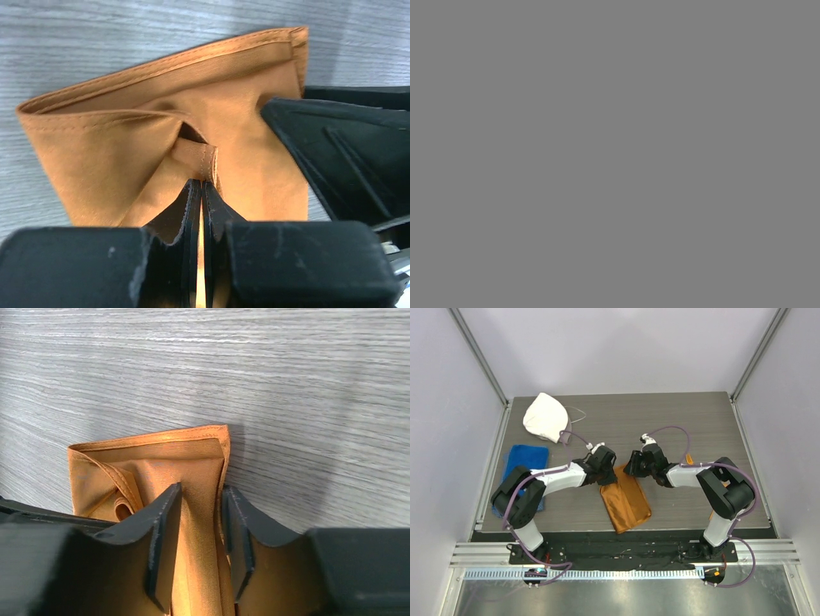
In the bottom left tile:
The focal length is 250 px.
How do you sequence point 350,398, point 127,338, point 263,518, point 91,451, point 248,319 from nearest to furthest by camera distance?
point 263,518 → point 350,398 → point 248,319 → point 127,338 → point 91,451

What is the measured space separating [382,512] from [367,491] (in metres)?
0.011

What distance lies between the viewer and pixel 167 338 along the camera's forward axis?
0.558 ft

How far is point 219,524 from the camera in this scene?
0.148 meters

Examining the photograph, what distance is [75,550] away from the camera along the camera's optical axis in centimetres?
3.9

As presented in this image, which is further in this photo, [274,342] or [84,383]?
[84,383]

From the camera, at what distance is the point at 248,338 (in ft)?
0.462

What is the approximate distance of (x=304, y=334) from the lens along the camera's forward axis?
0.126m

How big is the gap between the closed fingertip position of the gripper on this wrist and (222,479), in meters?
0.015

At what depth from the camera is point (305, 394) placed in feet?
0.421

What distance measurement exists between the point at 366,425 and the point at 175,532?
0.106 metres

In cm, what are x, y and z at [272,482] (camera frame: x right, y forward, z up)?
(3.8, 14.2, -1.2)

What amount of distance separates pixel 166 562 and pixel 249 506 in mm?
42

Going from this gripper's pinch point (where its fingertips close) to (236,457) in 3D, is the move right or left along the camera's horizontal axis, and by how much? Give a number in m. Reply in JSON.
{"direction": "right", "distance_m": 0.021}

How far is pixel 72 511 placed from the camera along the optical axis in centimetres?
25.1

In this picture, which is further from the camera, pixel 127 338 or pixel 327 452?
pixel 127 338

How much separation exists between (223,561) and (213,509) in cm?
3.3

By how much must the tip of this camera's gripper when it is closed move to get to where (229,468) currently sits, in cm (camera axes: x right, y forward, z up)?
(1.7, 0.5, 1.4)

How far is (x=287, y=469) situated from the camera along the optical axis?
13.6 centimetres

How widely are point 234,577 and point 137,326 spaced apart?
0.178m

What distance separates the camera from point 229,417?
15.2 cm

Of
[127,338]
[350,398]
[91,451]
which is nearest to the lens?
[350,398]

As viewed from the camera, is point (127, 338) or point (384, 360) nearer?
point (384, 360)

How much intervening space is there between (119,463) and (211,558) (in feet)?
0.319

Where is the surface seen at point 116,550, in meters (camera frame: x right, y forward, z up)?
(-0.017, 0.047, -0.017)

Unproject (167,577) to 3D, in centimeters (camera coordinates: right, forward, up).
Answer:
(-1.7, 10.8, -5.0)

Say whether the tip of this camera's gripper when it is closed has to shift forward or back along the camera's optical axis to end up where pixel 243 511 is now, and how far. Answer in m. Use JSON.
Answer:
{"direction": "back", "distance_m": 0.050}
